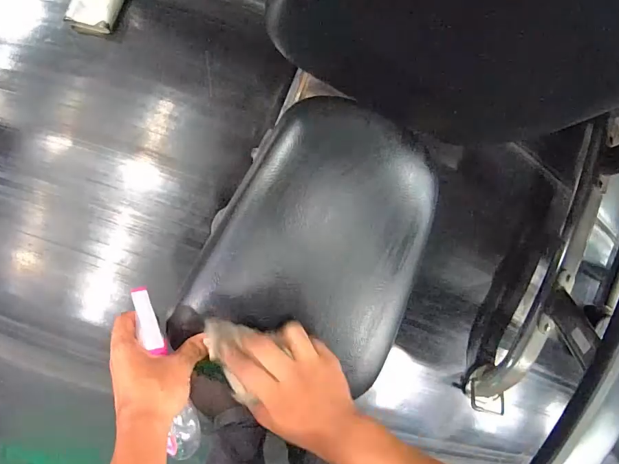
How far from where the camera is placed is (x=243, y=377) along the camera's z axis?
36.1 centimetres

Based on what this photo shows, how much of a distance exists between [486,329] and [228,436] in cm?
75.0

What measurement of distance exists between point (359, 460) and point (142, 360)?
0.21 m

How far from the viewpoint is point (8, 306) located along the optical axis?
29.10 inches

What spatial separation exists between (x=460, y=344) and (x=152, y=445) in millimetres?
946

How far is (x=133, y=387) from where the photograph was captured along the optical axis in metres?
0.32

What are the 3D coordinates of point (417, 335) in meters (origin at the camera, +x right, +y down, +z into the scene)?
(0.274, 0.246, 1.013)

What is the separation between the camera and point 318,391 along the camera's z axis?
0.36m

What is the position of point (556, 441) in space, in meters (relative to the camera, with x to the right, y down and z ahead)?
(0.552, 0.401, 0.711)

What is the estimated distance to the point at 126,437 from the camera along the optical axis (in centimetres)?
28.5

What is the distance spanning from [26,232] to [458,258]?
1.00 m

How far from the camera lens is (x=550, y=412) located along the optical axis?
1.26 m

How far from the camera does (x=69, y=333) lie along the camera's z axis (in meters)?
0.77

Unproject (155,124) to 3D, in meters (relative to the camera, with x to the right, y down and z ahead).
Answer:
(-0.288, -0.217, 0.771)

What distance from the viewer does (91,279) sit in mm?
771

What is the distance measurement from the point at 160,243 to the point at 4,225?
0.35 meters

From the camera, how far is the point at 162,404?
1.055 ft

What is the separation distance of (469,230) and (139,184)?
0.80 m
